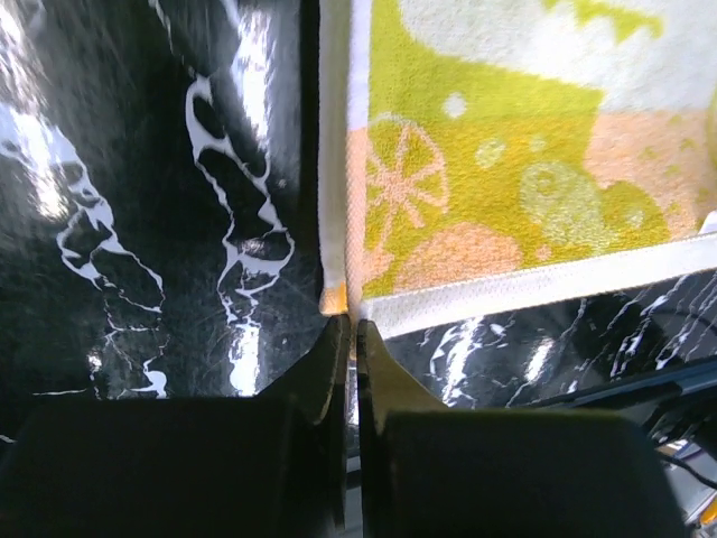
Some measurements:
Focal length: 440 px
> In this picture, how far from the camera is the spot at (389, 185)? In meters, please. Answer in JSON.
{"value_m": 0.148}
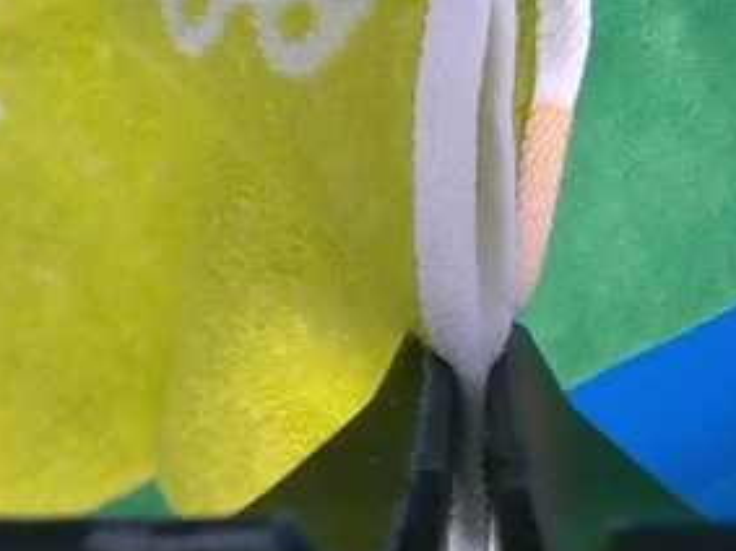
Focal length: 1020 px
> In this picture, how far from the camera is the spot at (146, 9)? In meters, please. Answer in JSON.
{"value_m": 0.176}
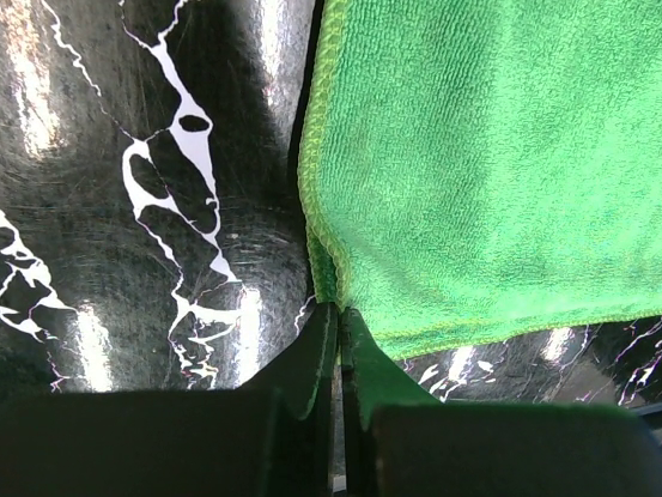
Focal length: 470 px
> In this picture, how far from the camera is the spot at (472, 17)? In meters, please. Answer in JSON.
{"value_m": 0.125}
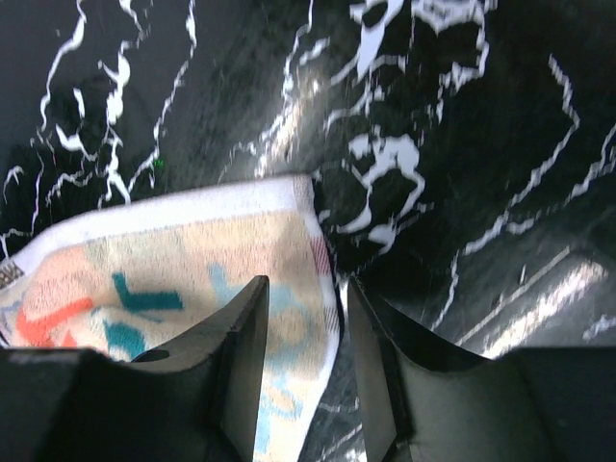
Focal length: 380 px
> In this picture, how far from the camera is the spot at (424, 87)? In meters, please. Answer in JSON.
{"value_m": 0.121}
